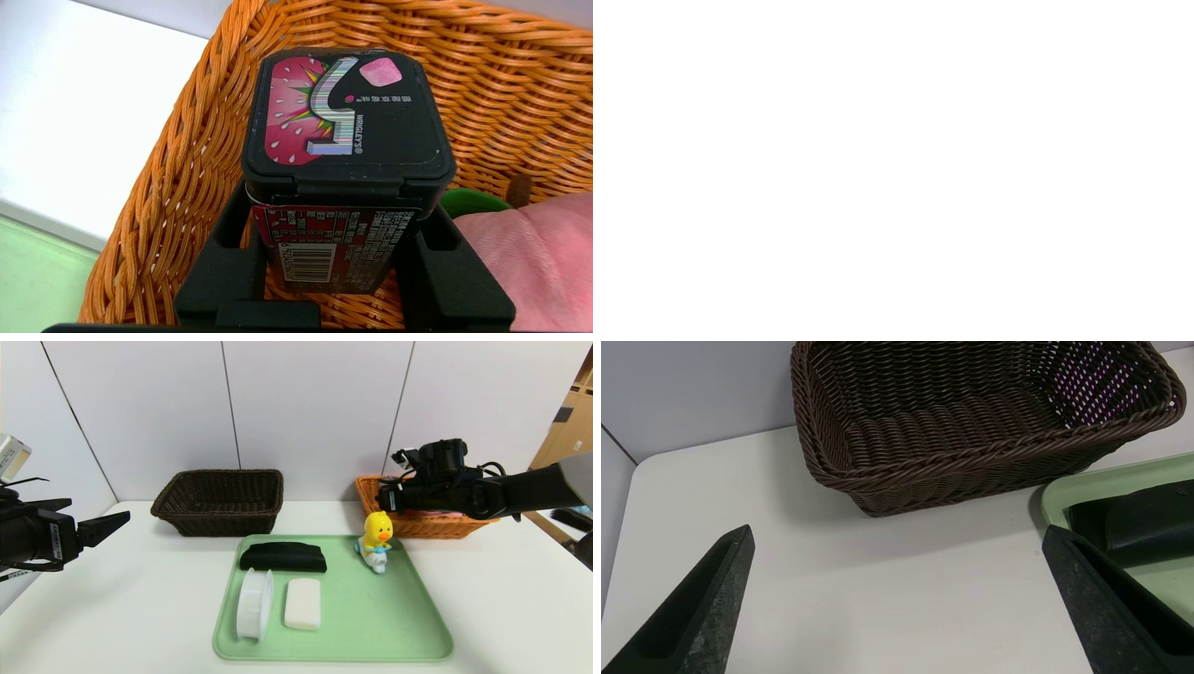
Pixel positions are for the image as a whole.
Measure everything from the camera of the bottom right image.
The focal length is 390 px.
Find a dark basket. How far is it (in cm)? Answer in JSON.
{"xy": [981, 411], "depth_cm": 43.2}
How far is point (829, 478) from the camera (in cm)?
29.2
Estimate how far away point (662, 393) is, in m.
0.414
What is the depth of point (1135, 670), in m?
0.078
